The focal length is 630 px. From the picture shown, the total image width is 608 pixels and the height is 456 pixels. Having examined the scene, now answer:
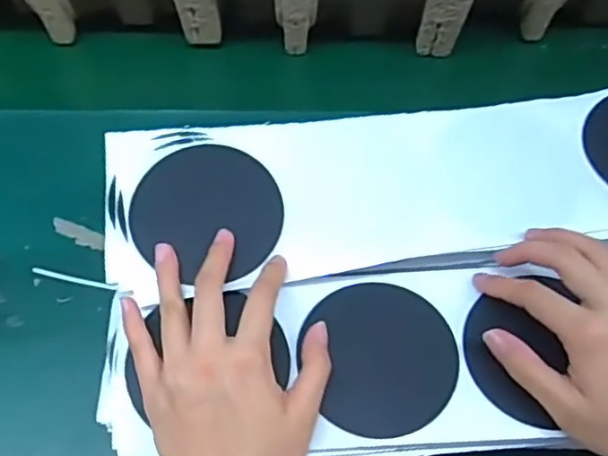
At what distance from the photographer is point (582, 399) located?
33.3 cm

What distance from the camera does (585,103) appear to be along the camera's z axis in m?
0.448

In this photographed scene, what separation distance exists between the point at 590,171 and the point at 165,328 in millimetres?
293

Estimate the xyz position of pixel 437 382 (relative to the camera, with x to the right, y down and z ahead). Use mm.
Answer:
(78, 92, 363)

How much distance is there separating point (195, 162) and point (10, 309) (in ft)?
0.623

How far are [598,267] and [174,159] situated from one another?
0.264 m

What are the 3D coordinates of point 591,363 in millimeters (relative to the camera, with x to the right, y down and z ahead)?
(153, 73, 331)

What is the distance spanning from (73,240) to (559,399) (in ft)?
1.214

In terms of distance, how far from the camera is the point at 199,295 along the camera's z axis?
352 mm

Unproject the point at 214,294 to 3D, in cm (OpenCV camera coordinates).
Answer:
(-5.0, 3.9, 35.3)

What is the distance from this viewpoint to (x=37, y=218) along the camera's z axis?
515 millimetres

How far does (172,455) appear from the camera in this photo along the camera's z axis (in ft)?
1.075

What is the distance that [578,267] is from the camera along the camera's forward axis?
353mm

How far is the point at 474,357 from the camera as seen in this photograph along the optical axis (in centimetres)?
36.6

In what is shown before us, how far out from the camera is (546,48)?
640 mm

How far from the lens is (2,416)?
1.418 ft
